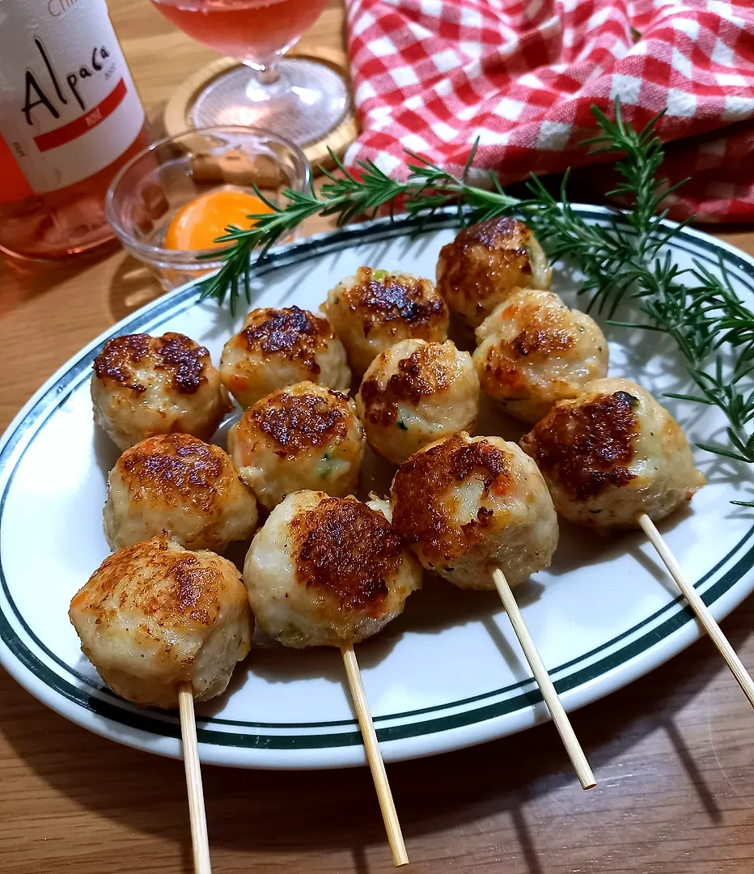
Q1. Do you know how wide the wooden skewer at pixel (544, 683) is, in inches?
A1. 0.1 in

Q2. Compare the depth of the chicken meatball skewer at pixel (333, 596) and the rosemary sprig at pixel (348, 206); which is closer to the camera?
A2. The chicken meatball skewer

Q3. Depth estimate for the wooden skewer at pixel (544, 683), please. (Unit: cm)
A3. 24.9 cm

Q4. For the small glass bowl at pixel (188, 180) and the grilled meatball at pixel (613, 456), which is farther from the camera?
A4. The small glass bowl

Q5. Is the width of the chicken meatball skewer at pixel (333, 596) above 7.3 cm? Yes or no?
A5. No

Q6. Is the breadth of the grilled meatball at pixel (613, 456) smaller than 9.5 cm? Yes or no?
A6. Yes

